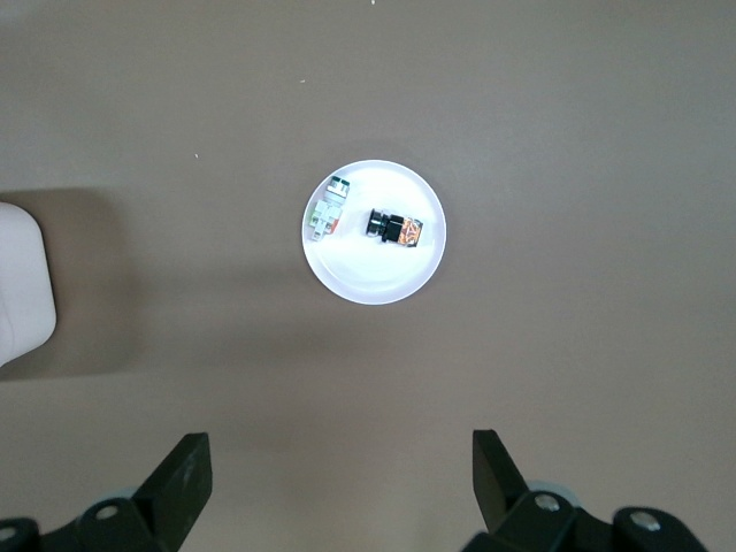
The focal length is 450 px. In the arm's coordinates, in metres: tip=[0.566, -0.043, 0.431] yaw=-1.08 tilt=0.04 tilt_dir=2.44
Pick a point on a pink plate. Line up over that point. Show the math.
Pink plate: pixel (373, 288)
Spot straight below the gripper: (372, 279)
Offset right in the picture ≈ 0.002 m
Offset up in the picture ≈ -0.011 m
Picture right, in the arm's axes = (cos(yaw), sin(yaw)) = (cos(-1.08), sin(-1.08)) = (0.471, -0.882)
Picture up, in the arm's axes = (-sin(yaw), cos(yaw)) = (0.882, 0.471)
Move = offset right * picture right + offset up * picture up = 0.002 * (0.471, -0.882) + (-0.011) * (0.882, 0.471) = (-0.009, -0.007) m
Target = tip + move = (0.566, -0.043) + (-0.009, -0.007) = (0.557, -0.050) m
Length of the move = sqrt((-0.009)^2 + (-0.007)^2) = 0.011 m
Lined up before moving (within 0.02 m)? 0.011 < 0.02, so yes
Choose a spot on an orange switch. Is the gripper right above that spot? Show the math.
Orange switch: pixel (392, 228)
Spot straight below the gripper: (372, 279)
Offset right in the picture ≈ 0.027 m
Offset up in the picture ≈ 0.068 m
Picture right, in the arm's axes = (cos(yaw), sin(yaw)) = (cos(-1.08), sin(-1.08)) = (0.471, -0.882)
Picture up, in the arm's axes = (-sin(yaw), cos(yaw)) = (0.882, 0.471)
Move = offset right * picture right + offset up * picture up = 0.027 * (0.471, -0.882) + 0.068 * (0.882, 0.471) = (0.073, 0.008) m
Target = tip + move = (0.566, -0.043) + (0.073, 0.008) = (0.639, -0.035) m
Length of the move = sqrt(0.073^2 + 0.008^2) = 0.073 m
Lined up (within 0.02 m)? 0.073 >= 0.02, so no
